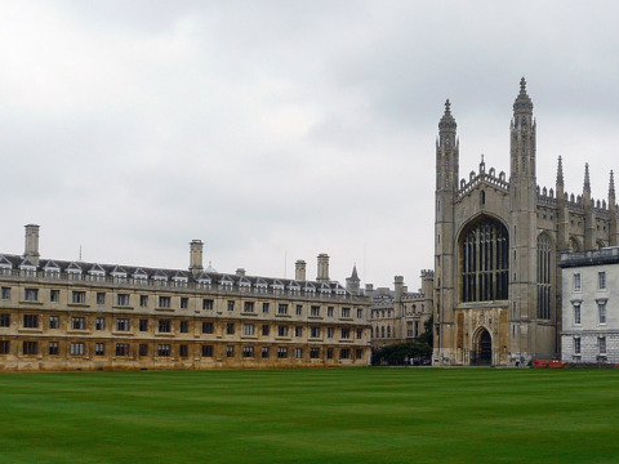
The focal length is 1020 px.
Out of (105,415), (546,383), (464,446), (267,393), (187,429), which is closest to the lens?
(464,446)

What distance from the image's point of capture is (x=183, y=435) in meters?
21.5

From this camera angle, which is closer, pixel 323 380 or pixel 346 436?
pixel 346 436

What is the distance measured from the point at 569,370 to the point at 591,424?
4549cm

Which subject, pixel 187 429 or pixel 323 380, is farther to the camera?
pixel 323 380

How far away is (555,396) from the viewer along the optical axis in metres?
32.9

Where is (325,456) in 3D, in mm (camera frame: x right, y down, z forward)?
(286, 3945, 17934)

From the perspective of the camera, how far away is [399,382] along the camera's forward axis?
4651cm

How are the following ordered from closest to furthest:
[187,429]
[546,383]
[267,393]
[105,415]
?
[187,429] < [105,415] < [267,393] < [546,383]

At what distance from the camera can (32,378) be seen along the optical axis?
58.0m

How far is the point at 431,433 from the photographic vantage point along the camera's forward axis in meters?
21.2

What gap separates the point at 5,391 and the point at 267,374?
81.0ft

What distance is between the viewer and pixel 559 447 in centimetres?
1866

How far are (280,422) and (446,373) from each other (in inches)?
1614

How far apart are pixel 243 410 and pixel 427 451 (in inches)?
402

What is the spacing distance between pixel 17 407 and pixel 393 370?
148 feet

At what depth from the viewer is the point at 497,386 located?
1613 inches

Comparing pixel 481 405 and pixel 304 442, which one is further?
pixel 481 405

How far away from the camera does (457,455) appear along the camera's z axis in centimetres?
1783

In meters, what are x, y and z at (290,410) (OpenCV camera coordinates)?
(-0.50, 4.81, 27.59)

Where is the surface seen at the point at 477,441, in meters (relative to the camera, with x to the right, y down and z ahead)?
(3.28, 4.09, 19.75)

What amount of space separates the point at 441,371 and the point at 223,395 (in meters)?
34.6

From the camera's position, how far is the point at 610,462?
16.9 m
